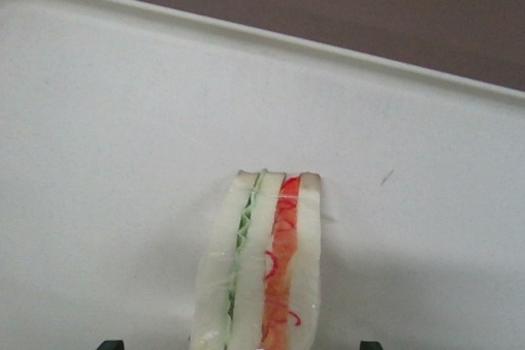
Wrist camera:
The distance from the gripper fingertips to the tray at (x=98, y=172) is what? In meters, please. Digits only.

0.130

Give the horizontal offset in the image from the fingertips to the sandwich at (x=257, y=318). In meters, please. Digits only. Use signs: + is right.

+0.006

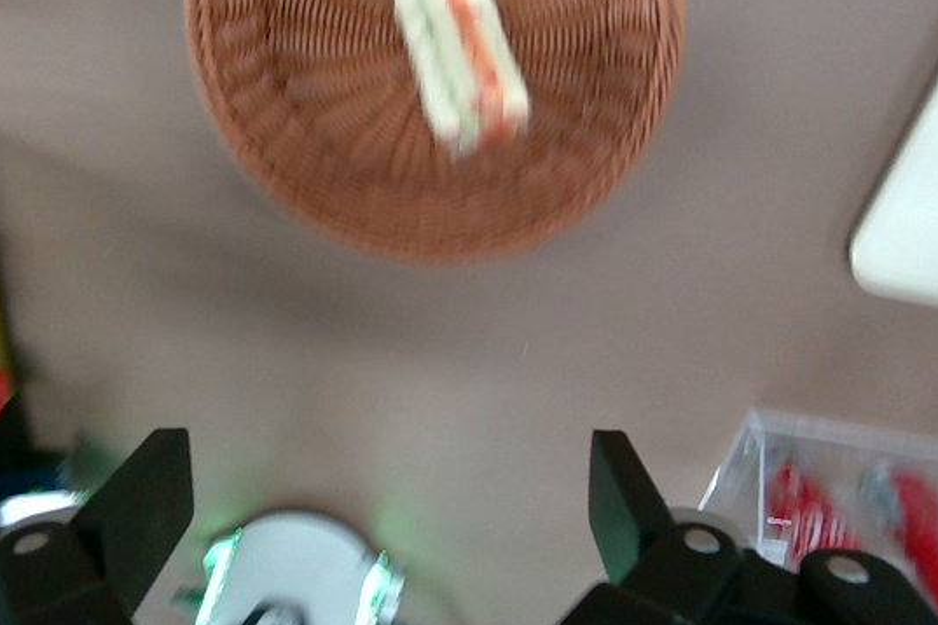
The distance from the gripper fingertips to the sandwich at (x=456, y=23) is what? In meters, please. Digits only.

0.252

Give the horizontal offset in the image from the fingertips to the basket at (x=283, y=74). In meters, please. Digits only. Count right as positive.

-0.097

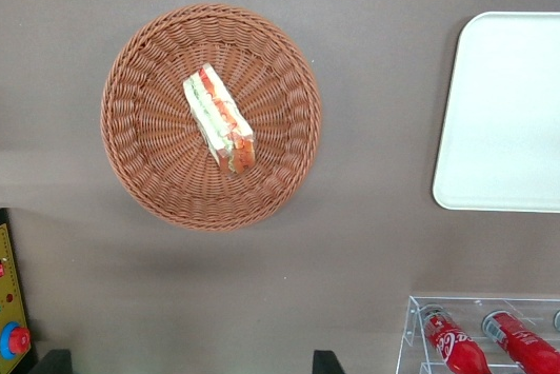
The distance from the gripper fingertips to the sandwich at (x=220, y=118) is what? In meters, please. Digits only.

0.369

